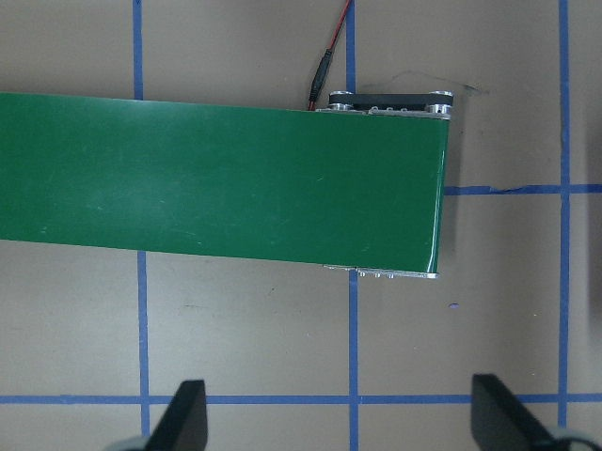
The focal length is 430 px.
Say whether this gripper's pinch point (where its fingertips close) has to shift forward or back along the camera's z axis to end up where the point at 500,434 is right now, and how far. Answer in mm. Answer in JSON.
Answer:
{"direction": "back", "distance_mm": 37}

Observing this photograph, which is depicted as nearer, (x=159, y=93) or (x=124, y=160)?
(x=124, y=160)

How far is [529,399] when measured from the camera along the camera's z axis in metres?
0.503

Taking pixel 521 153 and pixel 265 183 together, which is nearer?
pixel 265 183

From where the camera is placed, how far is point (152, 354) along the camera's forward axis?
51.1 centimetres

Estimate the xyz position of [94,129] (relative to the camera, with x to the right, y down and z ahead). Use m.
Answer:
(-0.213, -0.094, 0.435)

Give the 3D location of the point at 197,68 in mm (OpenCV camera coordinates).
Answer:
(-125, -177, 497)

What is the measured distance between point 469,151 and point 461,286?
154 millimetres

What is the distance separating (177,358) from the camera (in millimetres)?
510

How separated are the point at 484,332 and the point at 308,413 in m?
0.225

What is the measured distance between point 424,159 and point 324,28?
19.6 cm

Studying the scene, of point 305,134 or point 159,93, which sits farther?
point 159,93

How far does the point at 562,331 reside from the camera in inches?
19.64

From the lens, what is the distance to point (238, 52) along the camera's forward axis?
49.5cm

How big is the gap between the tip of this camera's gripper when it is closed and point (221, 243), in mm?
293

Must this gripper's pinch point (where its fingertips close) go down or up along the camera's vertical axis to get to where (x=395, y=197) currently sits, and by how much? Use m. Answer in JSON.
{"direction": "up", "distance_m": 0.085}

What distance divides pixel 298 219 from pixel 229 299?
14.4 cm

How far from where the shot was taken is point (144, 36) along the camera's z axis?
0.497 metres

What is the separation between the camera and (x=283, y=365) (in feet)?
1.666

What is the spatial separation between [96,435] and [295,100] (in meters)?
0.462

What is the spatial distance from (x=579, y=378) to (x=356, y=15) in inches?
19.27

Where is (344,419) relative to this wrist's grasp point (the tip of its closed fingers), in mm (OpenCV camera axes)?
(34, 171, 349)

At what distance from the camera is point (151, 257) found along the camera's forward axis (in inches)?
19.95

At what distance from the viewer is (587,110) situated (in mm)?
489

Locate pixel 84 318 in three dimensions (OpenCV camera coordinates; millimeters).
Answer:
(-262, 114, 511)
